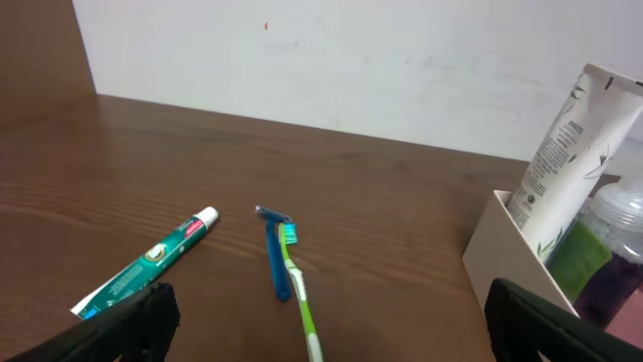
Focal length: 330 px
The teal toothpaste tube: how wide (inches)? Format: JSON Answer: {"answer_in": 0.9}
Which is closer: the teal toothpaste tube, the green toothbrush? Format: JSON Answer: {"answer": "teal toothpaste tube"}
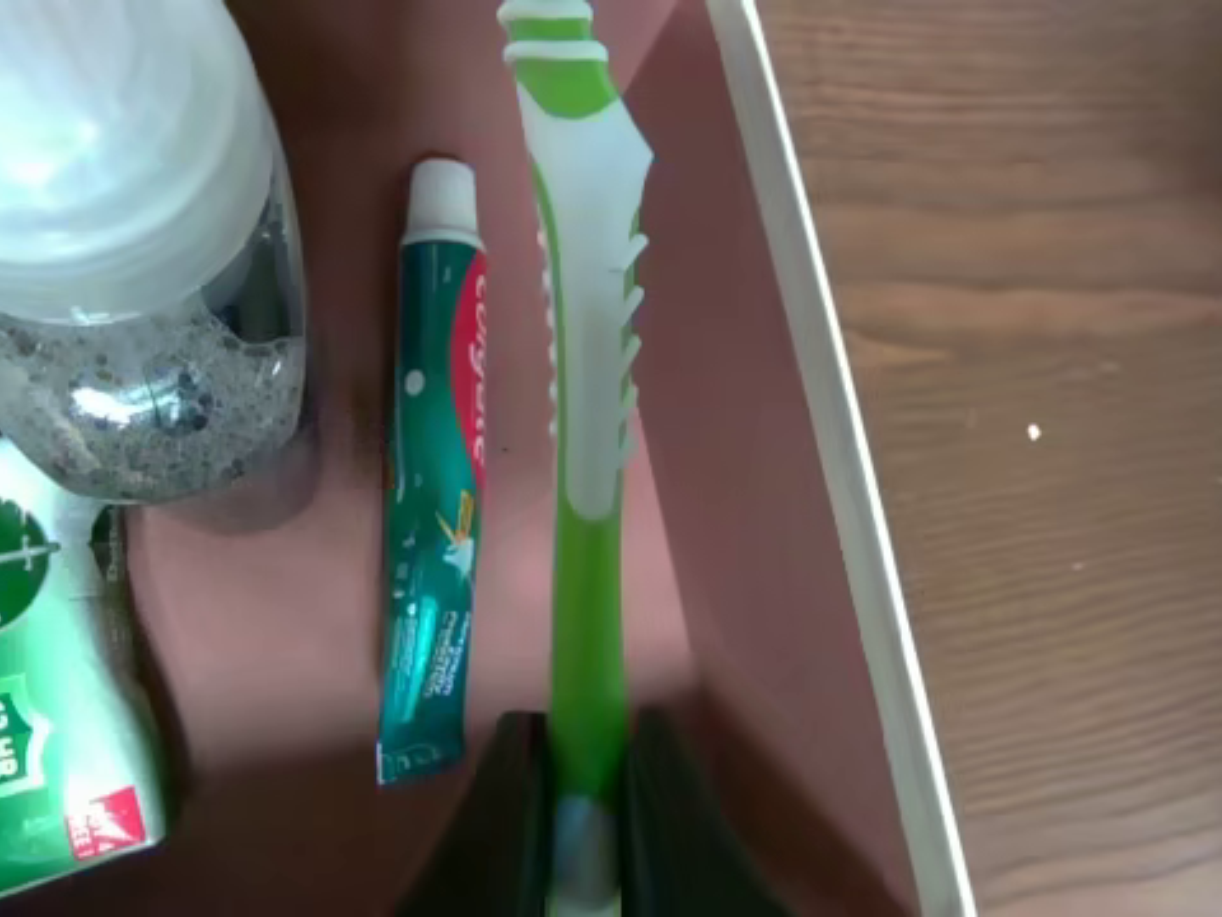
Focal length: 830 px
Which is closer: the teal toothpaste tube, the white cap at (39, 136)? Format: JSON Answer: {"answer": "white cap"}
